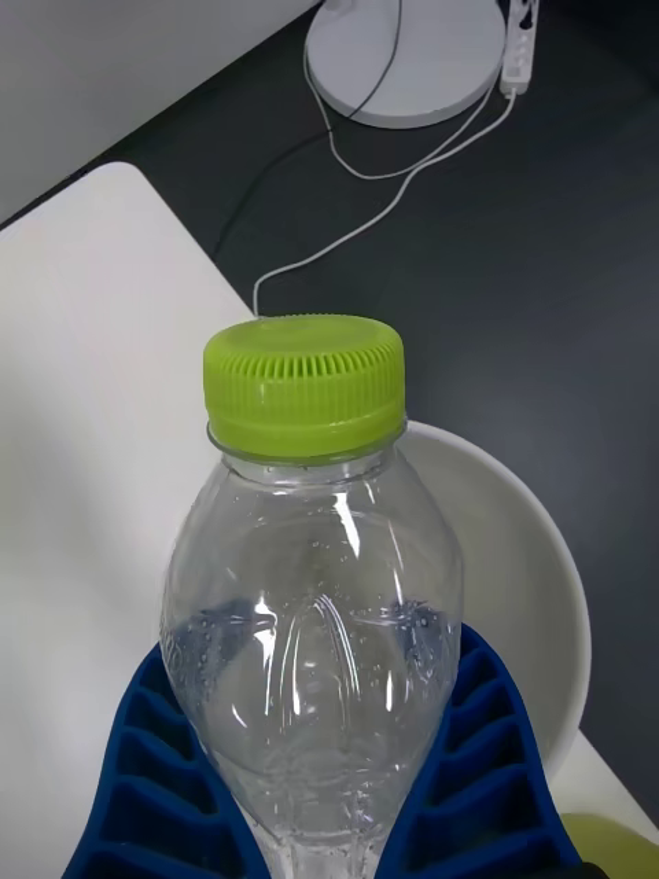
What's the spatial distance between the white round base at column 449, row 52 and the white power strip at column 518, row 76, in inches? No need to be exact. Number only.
8
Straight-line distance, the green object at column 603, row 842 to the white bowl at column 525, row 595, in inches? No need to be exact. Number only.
9
